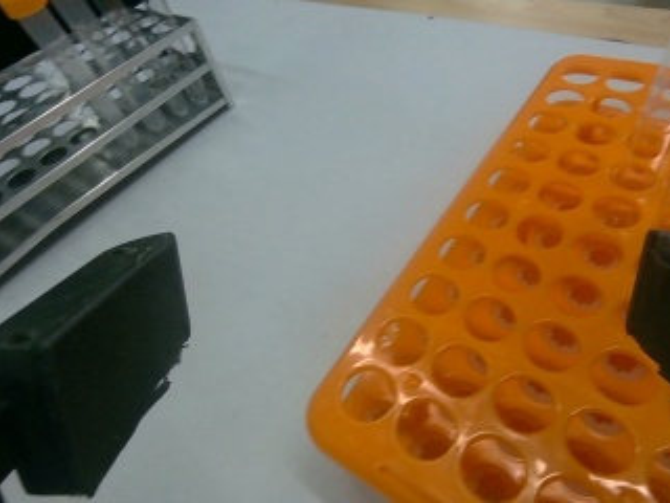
Prompt: The point at x=216, y=424 is less than 45 centimetres from camera, true?
A. No B. Yes
Response: B

Prompt: How long would a straight line from the point at x=233, y=252 to the point at x=231, y=378 be?
A. 11.7 centimetres B. 8.2 centimetres C. 23.7 centimetres D. 16.7 centimetres
Response: B

Prompt: Which has the larger distance to the camera, the point at x=287, y=413 or the point at x=306, y=273?
A. the point at x=287, y=413 B. the point at x=306, y=273
Response: B

Prompt: Please tell me the depth of the point at x=231, y=378 as seen from the camera.
A. 33.7 centimetres B. 22.4 centimetres
Response: B

Prompt: how far away is the point at x=181, y=439 from the camera in this shot
A. 75.6 centimetres B. 40.0 centimetres C. 142.9 centimetres D. 21.2 centimetres
Response: D

